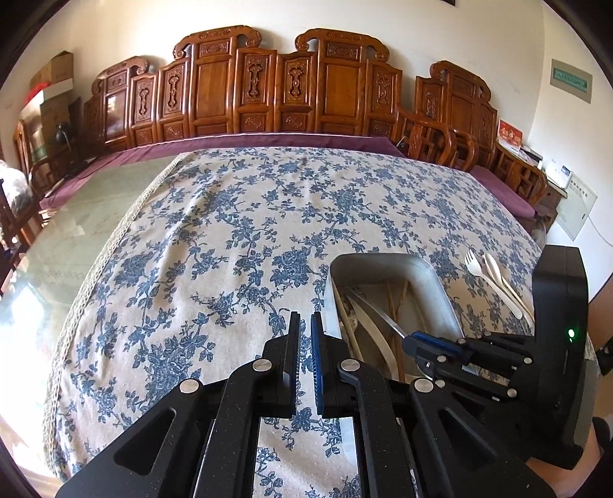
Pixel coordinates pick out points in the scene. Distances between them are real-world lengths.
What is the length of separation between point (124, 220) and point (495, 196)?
130.5cm

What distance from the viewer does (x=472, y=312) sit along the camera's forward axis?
10.29 inches

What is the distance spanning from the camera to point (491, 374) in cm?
19.4

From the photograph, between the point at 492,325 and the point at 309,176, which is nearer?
the point at 492,325

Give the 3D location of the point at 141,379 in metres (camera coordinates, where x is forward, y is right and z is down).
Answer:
(0.174, -0.168, 0.121)

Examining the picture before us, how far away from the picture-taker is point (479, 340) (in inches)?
5.68

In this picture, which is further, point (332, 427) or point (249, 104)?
point (249, 104)

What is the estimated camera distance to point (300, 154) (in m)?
0.584

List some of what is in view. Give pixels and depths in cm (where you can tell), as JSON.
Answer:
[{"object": "cream tablecloth", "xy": [230, 230], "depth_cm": 34.4}, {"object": "pale glossy table", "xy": [76, 230]}]

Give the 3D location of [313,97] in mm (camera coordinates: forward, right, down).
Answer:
(1043, 38, -874)

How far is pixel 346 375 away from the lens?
75mm

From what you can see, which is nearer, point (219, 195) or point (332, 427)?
point (332, 427)

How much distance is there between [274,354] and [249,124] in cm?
131.1

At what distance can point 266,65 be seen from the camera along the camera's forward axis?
92.4 centimetres

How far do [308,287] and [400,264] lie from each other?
0.371ft

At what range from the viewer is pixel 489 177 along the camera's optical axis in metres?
1.010

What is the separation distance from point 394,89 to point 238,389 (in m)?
1.485

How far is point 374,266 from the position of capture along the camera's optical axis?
258 millimetres
